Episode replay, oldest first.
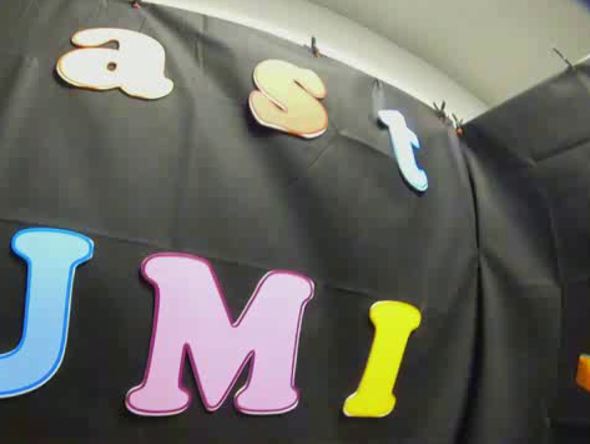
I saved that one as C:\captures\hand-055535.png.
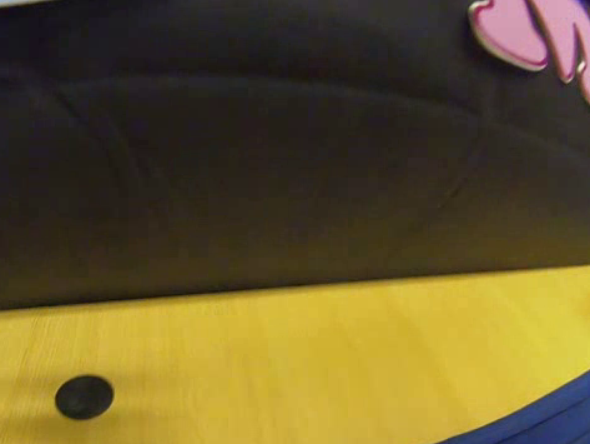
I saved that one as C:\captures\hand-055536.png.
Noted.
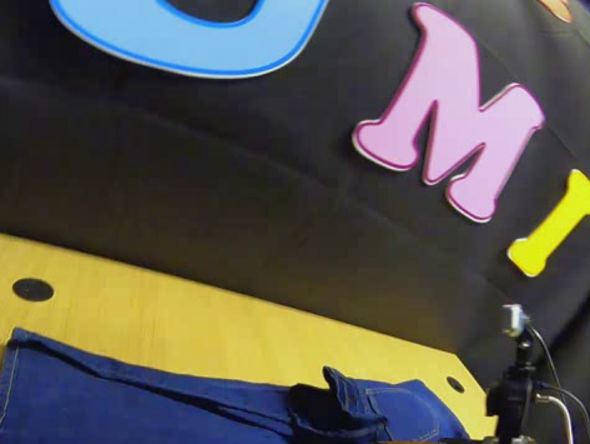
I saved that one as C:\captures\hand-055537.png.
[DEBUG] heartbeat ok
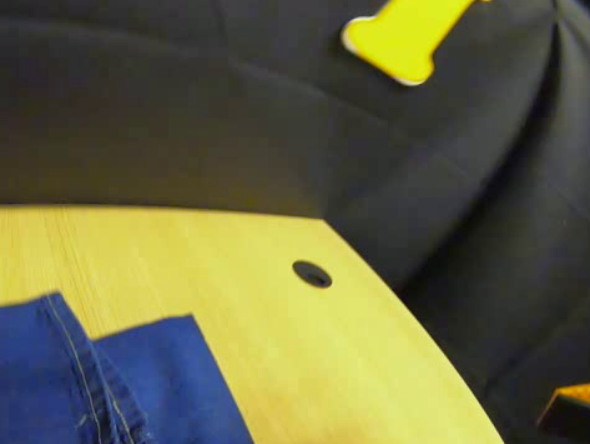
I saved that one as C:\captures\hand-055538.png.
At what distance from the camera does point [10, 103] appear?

21.5 cm

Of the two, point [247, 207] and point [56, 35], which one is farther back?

Point [247, 207]

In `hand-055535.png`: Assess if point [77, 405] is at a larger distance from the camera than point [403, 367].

No

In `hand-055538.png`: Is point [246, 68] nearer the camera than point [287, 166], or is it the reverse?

Point [246, 68]

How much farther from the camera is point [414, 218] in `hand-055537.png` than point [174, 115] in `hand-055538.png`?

32.1 cm

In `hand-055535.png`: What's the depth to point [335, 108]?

90.5 cm

